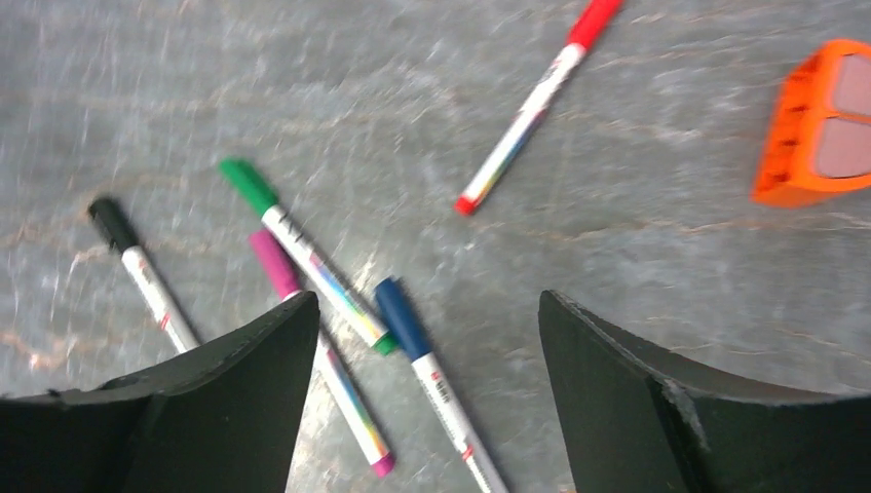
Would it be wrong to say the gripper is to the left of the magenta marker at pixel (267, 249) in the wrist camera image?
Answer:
Yes
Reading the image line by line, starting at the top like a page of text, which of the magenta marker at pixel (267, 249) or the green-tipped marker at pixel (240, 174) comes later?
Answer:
The magenta marker
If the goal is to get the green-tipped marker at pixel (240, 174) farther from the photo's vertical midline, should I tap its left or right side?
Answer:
Right
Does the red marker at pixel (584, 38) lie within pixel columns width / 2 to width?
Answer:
Yes
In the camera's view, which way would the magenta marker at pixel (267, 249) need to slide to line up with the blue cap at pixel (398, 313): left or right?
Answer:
Right
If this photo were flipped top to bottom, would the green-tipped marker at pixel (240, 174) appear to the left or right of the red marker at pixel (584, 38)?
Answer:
Left
